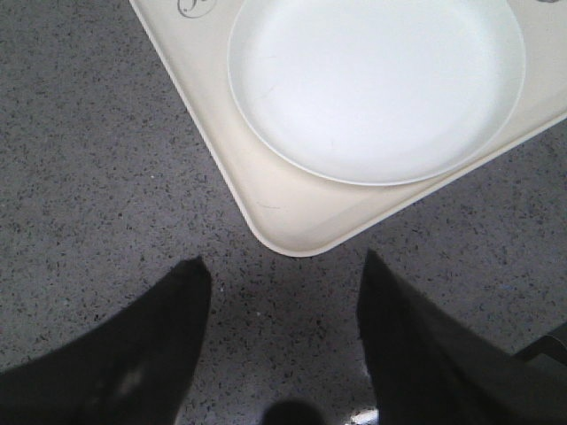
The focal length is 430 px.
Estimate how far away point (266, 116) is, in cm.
28.7
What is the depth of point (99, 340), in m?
0.077
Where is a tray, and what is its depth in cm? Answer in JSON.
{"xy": [299, 212], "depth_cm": 26.5}
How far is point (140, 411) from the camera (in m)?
0.079
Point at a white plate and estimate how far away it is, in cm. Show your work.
Pixel: (367, 92)
Edge pixels: (232, 92), (520, 92)
Size in the image = 520 − 232 = 288 px
Physical size ≈ 17.8 cm
Depth = focal length × physical size ÷ size in the image = 430 × 17.8 ÷ 288 = 26.6 cm
